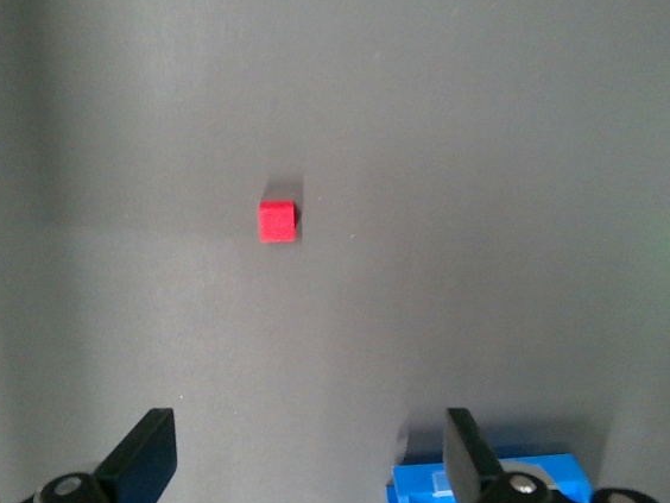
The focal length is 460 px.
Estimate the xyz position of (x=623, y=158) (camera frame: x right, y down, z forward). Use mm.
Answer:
(325, -104, 520)

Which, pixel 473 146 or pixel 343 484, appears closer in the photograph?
pixel 473 146

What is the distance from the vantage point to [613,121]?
505 mm

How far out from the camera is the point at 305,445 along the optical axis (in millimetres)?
606

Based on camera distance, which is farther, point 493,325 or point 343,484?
point 343,484

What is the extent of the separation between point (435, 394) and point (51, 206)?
503 mm

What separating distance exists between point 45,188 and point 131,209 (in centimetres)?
8.6

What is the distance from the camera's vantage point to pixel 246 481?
616 mm

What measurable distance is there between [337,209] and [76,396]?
390 mm

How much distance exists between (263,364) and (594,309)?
423mm

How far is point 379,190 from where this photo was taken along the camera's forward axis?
0.506 m

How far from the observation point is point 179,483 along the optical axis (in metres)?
0.606

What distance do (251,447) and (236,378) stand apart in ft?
0.357

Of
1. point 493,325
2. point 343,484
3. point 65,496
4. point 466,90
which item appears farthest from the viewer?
point 343,484

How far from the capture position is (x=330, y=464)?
0.621 m

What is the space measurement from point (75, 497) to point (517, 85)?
1.673 ft

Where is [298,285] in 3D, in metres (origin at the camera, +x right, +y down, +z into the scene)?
(-0.042, 0.040, 0.532)

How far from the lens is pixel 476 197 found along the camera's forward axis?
0.518m

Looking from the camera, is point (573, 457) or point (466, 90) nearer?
point (466, 90)

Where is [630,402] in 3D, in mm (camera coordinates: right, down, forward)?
(414, 212, 637)

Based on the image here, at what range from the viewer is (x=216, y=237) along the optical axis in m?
0.504

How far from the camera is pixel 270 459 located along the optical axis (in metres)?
0.608

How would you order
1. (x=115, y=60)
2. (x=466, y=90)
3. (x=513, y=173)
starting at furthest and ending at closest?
1. (x=513, y=173)
2. (x=466, y=90)
3. (x=115, y=60)
